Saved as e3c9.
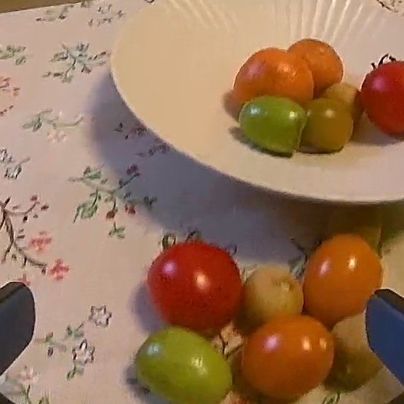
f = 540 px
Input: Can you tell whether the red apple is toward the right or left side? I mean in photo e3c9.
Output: right
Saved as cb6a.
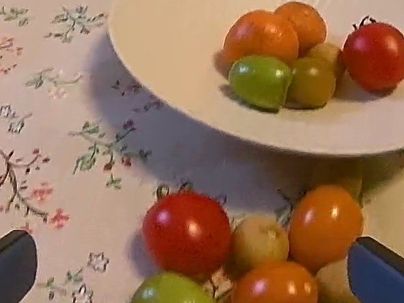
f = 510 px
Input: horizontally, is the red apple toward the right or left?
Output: right
